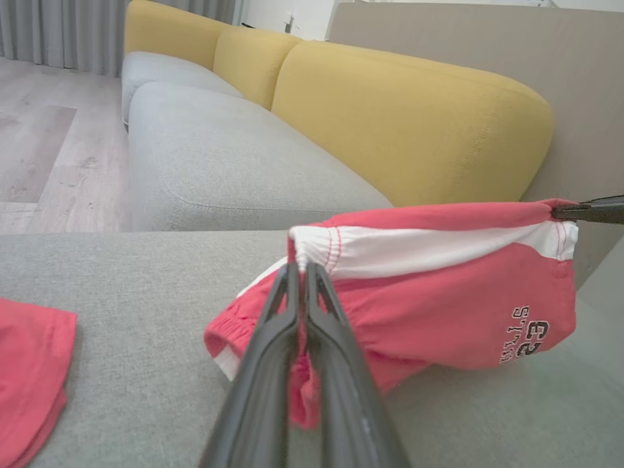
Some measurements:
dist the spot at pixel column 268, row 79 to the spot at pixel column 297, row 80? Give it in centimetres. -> 28.8 centimetres
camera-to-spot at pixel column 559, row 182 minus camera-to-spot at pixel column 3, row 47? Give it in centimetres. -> -159.5 centimetres
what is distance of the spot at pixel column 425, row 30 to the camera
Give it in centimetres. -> 118.9 centimetres
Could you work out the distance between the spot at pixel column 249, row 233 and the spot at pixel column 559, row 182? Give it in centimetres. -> 83.4 centimetres
